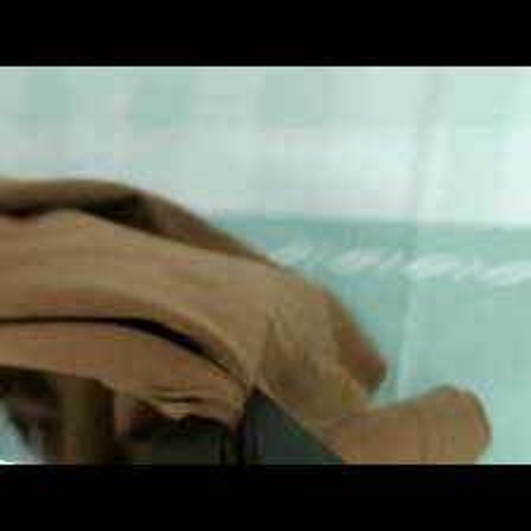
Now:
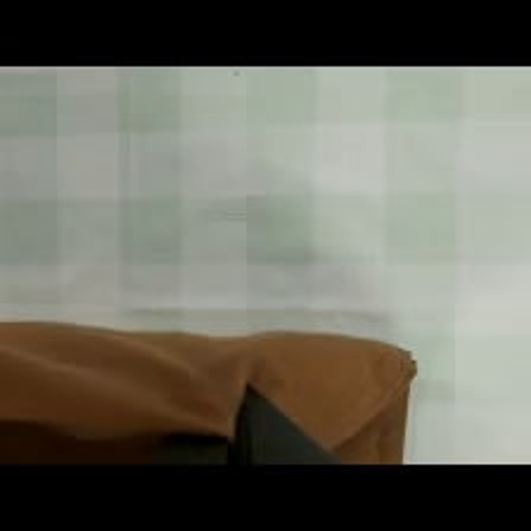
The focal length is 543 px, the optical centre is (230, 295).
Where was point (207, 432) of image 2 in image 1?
on the gripper
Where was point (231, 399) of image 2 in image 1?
on the gripper
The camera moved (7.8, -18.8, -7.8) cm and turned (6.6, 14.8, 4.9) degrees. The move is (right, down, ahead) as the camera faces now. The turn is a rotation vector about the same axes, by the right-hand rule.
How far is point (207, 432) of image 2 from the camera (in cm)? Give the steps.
Same point in image 1: it moves with the camera, so can't triangulate
Estimated depth ≈ 15.0 cm
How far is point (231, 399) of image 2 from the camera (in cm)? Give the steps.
Same point in image 1: it moves with the camera, so can't triangulate
Estimated depth ≈ 18.1 cm
